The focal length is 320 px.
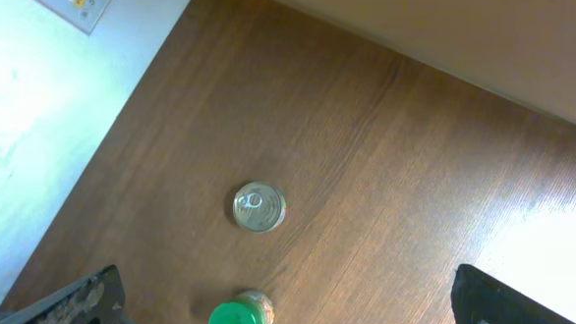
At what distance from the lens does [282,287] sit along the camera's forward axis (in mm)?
476

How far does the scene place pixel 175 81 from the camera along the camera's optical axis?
589mm

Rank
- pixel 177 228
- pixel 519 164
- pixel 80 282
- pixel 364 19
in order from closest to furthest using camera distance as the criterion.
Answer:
pixel 80 282 < pixel 519 164 < pixel 364 19 < pixel 177 228

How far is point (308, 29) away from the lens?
546 mm

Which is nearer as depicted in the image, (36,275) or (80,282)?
(80,282)

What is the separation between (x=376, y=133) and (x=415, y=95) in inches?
3.20

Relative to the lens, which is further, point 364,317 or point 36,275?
point 36,275

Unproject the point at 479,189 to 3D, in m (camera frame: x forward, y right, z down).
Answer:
(0.441, 0.267, 0.039)

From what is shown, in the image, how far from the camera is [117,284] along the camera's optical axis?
0.093m

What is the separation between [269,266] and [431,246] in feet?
0.772

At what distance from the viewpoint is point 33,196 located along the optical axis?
540 millimetres

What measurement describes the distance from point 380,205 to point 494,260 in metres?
0.163

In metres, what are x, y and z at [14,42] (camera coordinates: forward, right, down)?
(0.409, -0.351, -0.153)

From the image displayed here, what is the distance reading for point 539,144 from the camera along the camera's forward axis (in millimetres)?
434

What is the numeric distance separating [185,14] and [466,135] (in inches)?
21.27

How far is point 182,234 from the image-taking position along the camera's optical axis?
52.8 centimetres

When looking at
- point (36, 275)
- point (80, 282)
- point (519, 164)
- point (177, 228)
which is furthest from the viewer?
point (36, 275)

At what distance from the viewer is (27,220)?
0.552 m

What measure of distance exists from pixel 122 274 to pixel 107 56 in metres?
0.367

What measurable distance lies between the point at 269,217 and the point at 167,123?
0.869 ft

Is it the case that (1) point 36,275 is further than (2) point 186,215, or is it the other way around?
(1) point 36,275

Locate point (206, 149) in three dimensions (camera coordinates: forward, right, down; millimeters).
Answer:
(547, -138, -21)

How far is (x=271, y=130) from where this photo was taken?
1.728 feet
